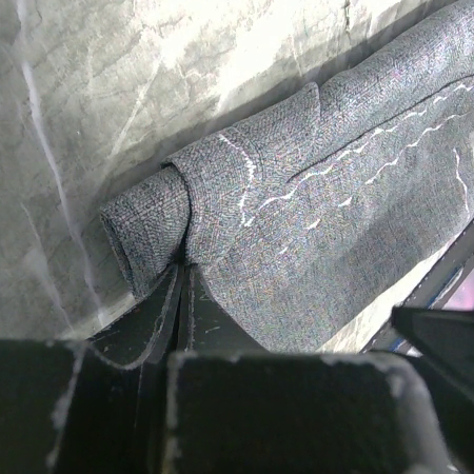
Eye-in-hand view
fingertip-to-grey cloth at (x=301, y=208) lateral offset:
right by 5 cm
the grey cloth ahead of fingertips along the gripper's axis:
4 cm
